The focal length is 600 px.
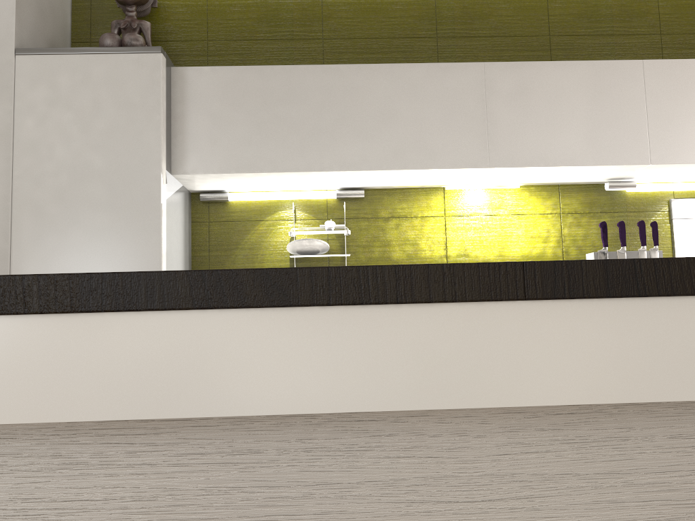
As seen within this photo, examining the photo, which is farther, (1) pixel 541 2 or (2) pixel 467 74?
(1) pixel 541 2

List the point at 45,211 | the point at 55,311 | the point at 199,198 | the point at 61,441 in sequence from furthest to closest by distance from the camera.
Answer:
1. the point at 199,198
2. the point at 45,211
3. the point at 61,441
4. the point at 55,311

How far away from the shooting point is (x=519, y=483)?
3.27 feet

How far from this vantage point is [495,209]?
2.68 m

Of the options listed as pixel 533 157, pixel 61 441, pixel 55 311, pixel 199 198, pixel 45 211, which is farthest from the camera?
pixel 199 198

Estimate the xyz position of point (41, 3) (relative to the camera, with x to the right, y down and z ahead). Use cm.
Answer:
(-124, -104, 243)

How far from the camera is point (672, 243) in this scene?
2.69m

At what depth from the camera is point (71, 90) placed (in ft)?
7.23

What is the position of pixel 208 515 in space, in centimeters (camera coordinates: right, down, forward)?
(-23, 41, 98)

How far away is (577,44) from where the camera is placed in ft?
9.08

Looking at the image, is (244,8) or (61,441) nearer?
(61,441)

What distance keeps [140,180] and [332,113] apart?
77cm

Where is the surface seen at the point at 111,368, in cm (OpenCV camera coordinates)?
(-31, 14, 80)

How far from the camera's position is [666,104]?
7.89ft

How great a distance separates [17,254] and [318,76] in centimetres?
129

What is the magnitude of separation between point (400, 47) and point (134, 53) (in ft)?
3.84

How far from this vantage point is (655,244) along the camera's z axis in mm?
2528

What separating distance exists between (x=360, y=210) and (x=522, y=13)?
1.19 m

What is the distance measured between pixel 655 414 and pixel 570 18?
7.53ft

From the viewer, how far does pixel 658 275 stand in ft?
2.70

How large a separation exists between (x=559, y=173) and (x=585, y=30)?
0.79m

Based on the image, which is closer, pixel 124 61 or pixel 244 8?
pixel 124 61

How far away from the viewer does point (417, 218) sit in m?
2.67
